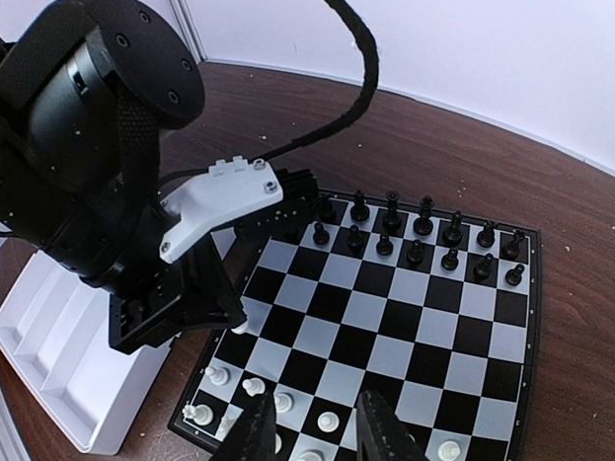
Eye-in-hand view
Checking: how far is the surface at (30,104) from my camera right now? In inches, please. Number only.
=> 3.4
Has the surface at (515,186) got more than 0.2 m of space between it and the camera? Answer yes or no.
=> yes
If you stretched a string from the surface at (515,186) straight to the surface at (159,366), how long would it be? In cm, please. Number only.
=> 43.2
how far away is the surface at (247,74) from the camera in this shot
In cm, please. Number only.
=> 60.3
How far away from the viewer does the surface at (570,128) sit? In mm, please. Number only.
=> 346
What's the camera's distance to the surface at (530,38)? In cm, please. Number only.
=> 30.3
